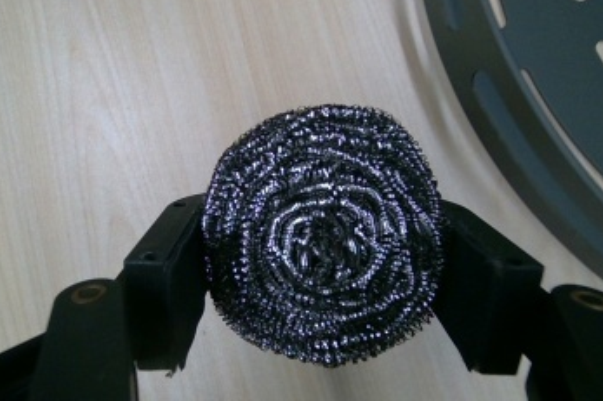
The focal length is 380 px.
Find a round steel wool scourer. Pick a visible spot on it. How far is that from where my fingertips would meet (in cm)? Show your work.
Where the fingertips would meet: pixel (305, 214), depth ≈ 11.2 cm
Round steel wool scourer: pixel (324, 223), depth ≈ 6.5 cm
Forward = object depth − fingertip depth = 6.5 − 11.2 = -4.7 cm
Right of the fingertips ≈ -0.1 cm
Down from the fingertips ≈ -0.1 cm
Distance = √(forward² + right² + down²) = √((-4.7)² + (-0.1)² + (-0.1)²) = 4.7 cm
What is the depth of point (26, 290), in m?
0.171
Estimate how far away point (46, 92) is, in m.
0.178
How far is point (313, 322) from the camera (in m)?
0.067
